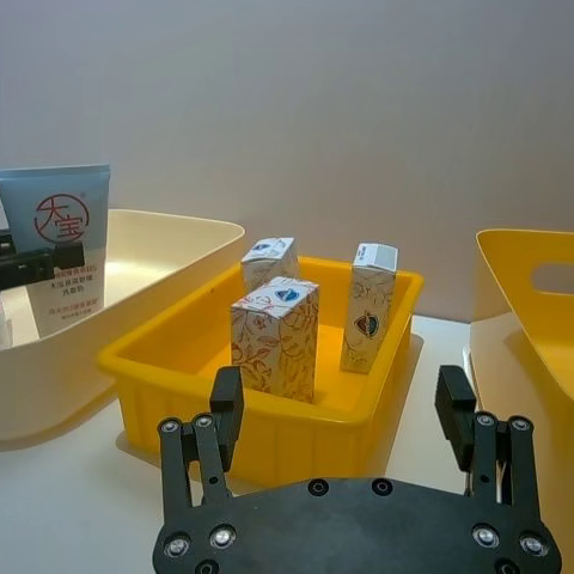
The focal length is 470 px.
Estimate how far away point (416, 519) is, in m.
0.111
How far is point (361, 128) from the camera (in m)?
0.484
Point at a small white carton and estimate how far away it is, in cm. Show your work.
Position in the image: (374, 266)
Opposite edges: (361, 372), (377, 244)
Apparent size = √((377 − 361)² + (372 − 244)²) = 129 px
Real size ≈ 11.2 cm
Distance = focal length × real size / apparent size = 470 × 11.2 / 129 = 40.8 cm
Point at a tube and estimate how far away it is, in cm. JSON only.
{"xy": [55, 206], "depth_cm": 33.9}
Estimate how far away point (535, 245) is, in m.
0.432
